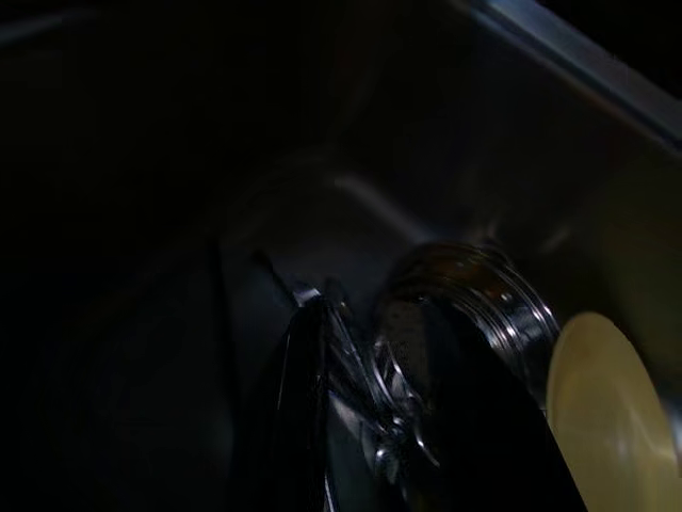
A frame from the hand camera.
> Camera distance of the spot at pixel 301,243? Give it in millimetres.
360
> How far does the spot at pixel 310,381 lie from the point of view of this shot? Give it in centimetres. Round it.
8
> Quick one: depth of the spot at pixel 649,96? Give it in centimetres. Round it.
28
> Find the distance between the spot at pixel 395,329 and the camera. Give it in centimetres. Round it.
31
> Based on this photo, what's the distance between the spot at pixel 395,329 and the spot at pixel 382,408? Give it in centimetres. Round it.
6
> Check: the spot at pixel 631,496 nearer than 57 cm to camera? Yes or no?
yes
